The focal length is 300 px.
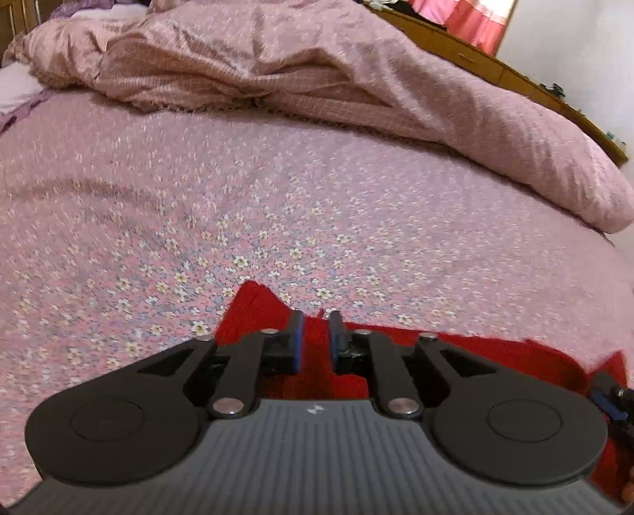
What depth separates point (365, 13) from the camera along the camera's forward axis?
81.4 centimetres

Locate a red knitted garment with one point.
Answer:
(508, 357)

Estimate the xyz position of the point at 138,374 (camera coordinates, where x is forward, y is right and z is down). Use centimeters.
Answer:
(6.4, -4.8, 3.4)

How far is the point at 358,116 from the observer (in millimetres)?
429

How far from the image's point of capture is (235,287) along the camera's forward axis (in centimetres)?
21.5

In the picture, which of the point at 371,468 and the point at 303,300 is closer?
the point at 371,468

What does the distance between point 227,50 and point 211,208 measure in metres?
0.289

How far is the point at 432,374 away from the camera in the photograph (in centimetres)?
7.6

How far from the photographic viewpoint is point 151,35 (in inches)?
12.80

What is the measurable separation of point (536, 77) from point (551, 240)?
8.125 feet

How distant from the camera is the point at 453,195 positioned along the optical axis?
39.1 cm

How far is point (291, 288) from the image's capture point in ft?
0.748

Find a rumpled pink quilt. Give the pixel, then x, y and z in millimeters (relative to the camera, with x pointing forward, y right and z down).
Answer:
(317, 79), at (383, 0, -249)

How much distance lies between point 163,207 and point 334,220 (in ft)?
0.549

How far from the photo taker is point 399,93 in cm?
40.2

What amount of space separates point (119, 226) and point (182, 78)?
0.289 meters

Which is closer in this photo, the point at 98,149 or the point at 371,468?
the point at 371,468

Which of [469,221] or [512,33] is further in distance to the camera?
[512,33]

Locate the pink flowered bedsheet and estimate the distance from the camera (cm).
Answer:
[278, 206], 29.2 cm

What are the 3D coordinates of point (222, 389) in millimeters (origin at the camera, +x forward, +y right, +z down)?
(65, -24, 35)
